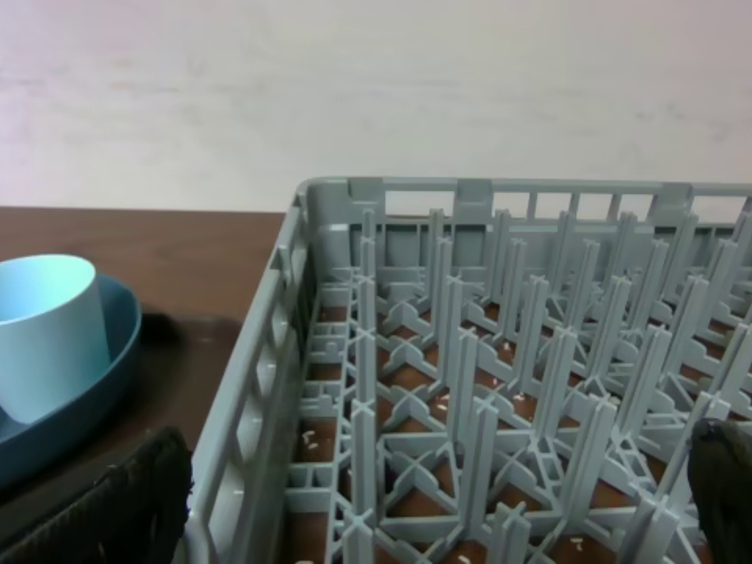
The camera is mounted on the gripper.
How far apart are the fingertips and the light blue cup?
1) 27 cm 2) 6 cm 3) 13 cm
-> 1
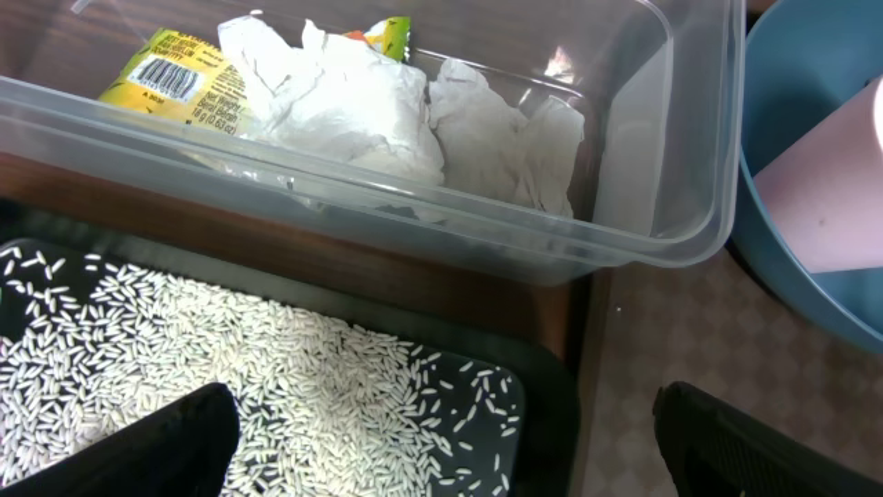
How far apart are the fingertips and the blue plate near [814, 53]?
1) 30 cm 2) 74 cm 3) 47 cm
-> 1
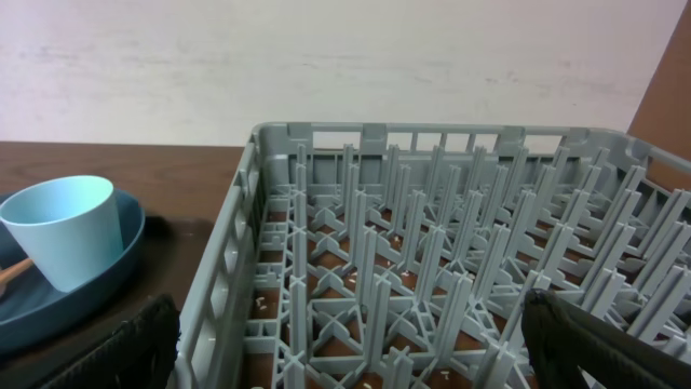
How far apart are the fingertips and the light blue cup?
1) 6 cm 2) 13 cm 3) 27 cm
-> 3
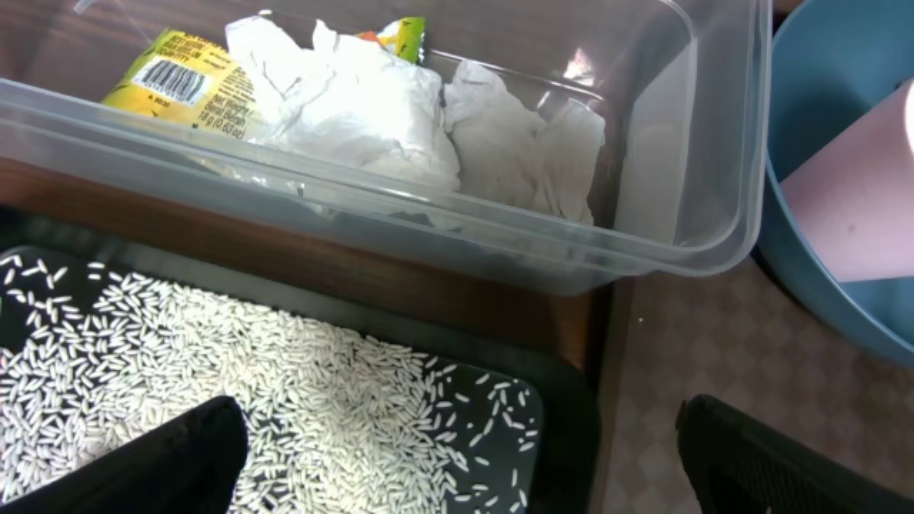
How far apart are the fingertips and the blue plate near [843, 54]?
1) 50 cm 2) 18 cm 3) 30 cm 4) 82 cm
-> 3
